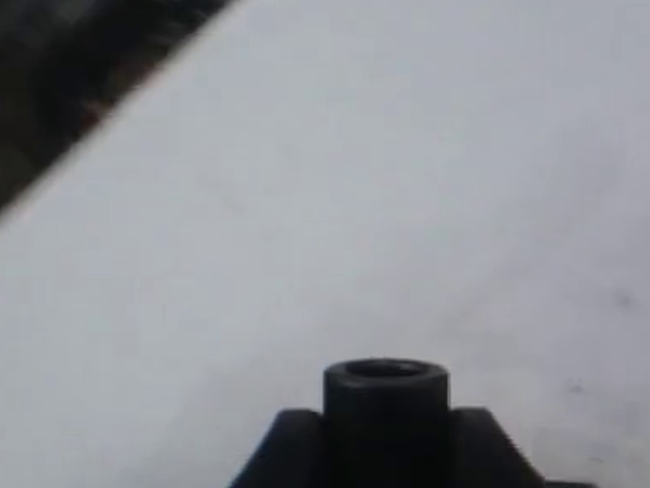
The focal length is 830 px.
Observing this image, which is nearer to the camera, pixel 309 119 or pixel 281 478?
pixel 281 478

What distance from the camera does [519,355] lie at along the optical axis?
41.1 centimetres

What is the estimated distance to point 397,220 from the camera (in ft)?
1.65

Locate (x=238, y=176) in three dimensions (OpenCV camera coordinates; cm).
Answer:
(-6.2, -4.9, 60.2)

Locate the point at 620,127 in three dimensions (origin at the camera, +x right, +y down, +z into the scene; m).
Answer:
(0.169, -0.067, 0.462)

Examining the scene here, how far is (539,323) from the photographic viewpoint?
0.42m

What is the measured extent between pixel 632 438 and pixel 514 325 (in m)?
0.09

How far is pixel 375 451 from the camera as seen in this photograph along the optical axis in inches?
4.13

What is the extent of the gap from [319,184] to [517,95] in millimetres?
142

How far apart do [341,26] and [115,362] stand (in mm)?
303

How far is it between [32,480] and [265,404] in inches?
6.51

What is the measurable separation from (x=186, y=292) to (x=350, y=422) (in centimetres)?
46.2

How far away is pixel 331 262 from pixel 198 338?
0.323ft

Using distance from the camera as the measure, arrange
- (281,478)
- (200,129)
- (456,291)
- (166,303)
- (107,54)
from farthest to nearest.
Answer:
1. (107,54)
2. (200,129)
3. (166,303)
4. (456,291)
5. (281,478)

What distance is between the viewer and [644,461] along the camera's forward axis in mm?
353

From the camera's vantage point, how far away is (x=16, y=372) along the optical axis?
1.958ft

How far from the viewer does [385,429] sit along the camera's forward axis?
10.5cm

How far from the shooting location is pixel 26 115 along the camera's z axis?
2030 millimetres

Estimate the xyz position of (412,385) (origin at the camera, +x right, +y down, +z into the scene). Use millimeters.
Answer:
(11, 18, 105)

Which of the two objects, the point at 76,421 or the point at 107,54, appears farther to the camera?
the point at 107,54

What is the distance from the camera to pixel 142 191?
0.65 meters

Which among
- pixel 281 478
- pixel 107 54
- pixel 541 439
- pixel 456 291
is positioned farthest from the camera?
pixel 107 54

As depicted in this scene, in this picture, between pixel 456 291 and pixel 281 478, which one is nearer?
pixel 281 478
